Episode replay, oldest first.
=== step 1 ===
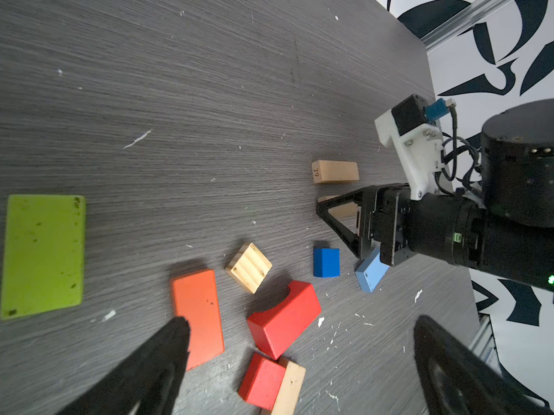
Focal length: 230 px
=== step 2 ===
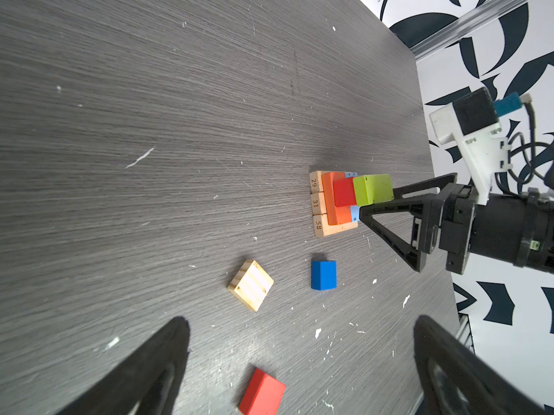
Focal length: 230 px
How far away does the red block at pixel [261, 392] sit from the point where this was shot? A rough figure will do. 204 millimetres
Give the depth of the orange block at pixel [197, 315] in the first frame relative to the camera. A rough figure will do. 179 millimetres
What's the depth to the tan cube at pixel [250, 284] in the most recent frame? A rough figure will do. 208 millimetres
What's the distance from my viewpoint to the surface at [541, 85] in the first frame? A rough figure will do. 460 millimetres
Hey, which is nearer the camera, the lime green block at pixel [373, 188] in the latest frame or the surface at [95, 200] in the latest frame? the surface at [95, 200] in the latest frame
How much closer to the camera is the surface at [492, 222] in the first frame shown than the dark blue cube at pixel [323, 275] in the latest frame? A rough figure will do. 113 millimetres
